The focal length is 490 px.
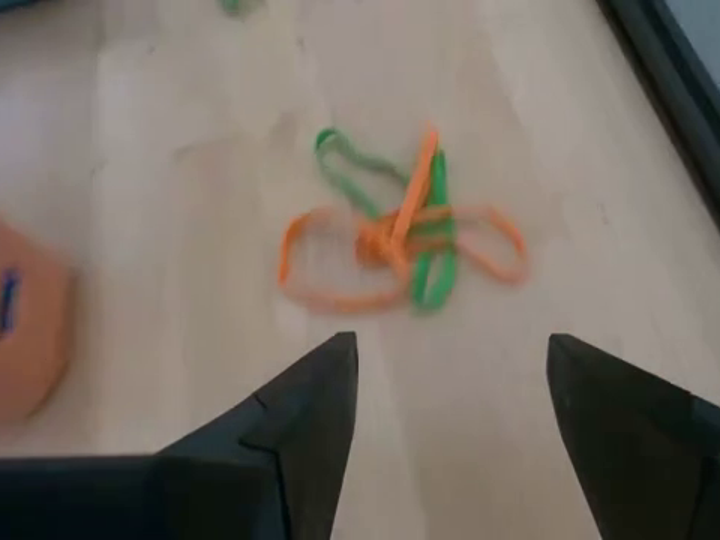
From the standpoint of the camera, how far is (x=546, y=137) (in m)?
0.238

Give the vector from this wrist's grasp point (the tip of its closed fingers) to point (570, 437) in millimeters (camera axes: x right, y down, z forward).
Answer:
(19, 13, -17)

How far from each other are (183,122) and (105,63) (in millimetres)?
83

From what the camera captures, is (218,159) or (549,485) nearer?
(549,485)

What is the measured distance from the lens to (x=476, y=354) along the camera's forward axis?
0.685 feet

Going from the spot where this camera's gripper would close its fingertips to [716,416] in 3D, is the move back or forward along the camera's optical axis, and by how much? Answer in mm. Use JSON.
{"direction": "back", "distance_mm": 43}

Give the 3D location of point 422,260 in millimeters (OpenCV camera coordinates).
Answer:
(30, -5, 230)

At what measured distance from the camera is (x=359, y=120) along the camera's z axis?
0.881ft

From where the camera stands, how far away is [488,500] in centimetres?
18.8

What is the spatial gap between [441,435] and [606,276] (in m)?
0.101

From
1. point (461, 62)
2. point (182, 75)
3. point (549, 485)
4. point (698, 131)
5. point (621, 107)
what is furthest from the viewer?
point (182, 75)

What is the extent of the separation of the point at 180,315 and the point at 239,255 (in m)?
0.041

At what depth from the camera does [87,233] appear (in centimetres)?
28.3

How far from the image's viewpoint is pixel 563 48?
25.5 centimetres

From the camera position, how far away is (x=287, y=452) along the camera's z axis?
2.43 inches

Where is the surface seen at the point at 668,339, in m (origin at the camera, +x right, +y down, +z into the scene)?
(0.130, 0.029, 0.191)

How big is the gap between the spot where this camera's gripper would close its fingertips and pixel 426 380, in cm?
10.7

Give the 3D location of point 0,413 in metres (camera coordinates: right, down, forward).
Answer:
(-0.156, 0.063, 0.227)

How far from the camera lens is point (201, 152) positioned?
285 mm

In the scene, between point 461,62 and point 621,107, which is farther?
point 461,62

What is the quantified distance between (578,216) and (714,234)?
0.059 meters

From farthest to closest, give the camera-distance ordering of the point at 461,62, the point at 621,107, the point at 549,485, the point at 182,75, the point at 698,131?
the point at 182,75
the point at 461,62
the point at 621,107
the point at 698,131
the point at 549,485

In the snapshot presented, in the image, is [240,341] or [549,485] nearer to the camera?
[549,485]

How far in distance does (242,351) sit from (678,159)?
22.7 cm

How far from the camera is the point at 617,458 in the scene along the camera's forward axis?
7.4cm

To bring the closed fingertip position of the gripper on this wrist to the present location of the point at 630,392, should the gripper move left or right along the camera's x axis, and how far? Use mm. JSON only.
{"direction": "right", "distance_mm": 22}

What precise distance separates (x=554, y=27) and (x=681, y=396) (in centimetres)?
25.3
